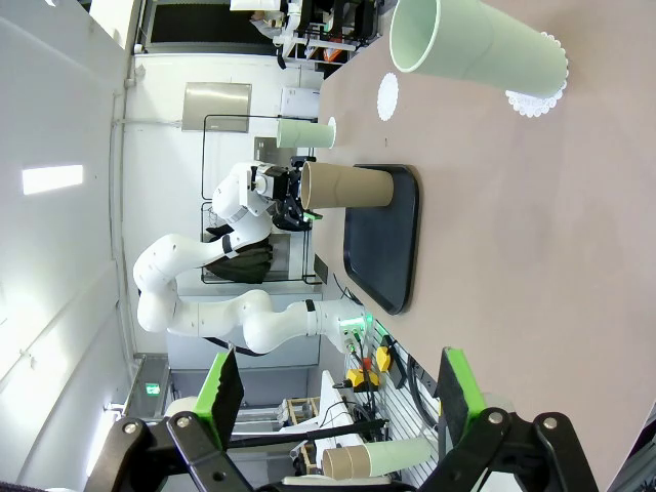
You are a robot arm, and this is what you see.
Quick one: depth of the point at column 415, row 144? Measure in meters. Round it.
Its depth is about 0.58 meters.
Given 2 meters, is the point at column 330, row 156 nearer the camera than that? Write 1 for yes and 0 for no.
1
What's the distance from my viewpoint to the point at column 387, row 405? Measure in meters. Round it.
Looks like 1.02 meters.
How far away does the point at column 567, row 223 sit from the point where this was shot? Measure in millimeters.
I'd say 297 millimeters.
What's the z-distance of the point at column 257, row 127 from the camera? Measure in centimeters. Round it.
430 centimeters, roughly.
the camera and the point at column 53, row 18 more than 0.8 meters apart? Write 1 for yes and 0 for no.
1
